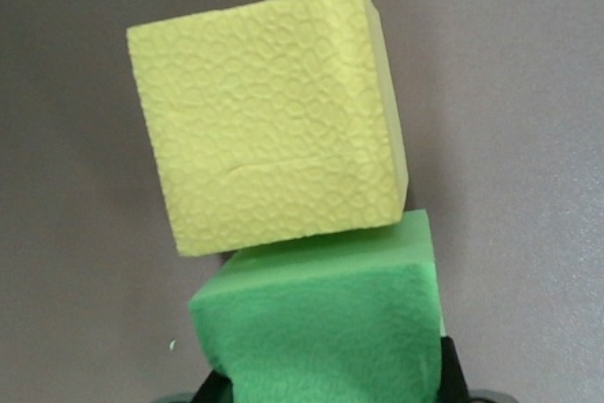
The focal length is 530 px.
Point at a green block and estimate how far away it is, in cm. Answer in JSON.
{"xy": [321, 325], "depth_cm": 13.3}
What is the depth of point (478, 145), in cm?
18.7
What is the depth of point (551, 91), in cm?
18.2
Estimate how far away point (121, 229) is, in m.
0.208
